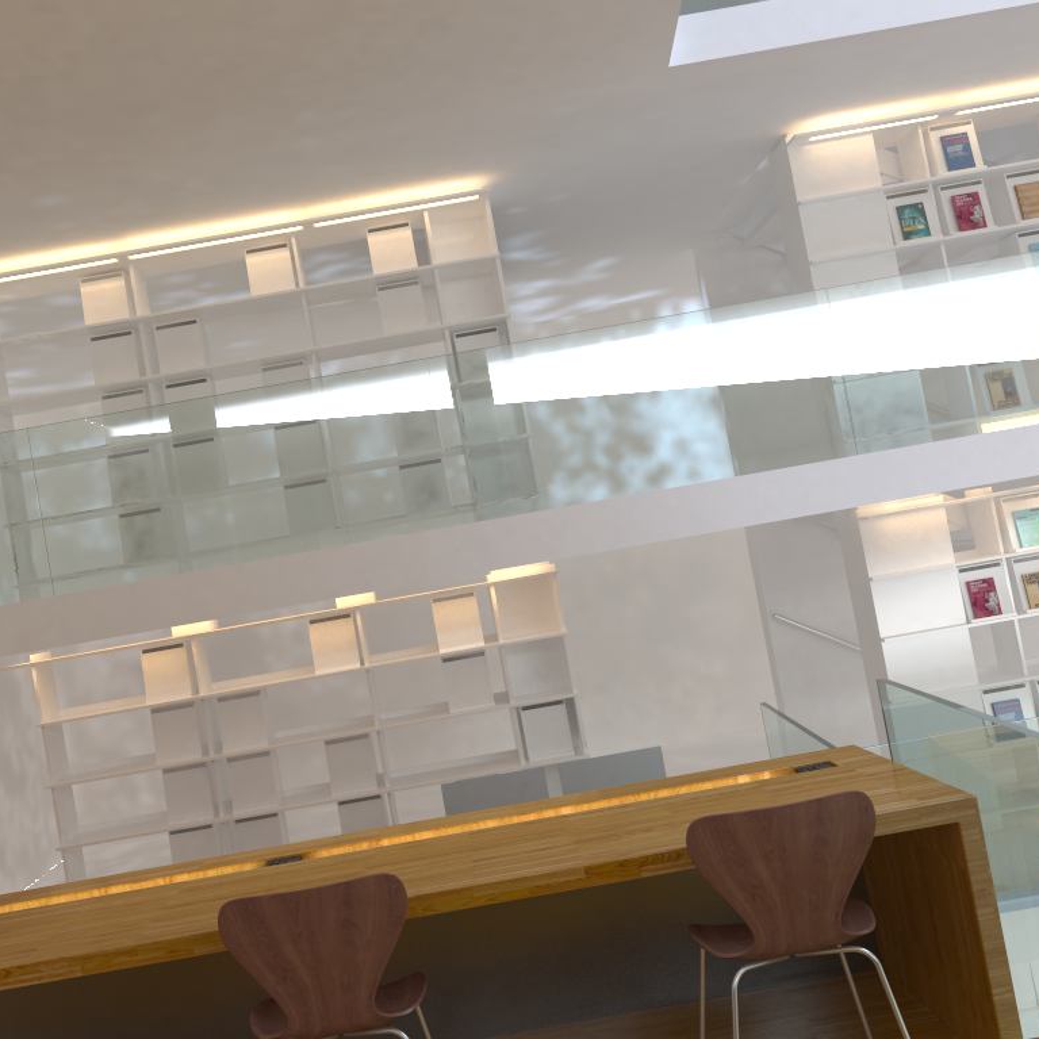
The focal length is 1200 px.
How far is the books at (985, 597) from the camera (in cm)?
640.6
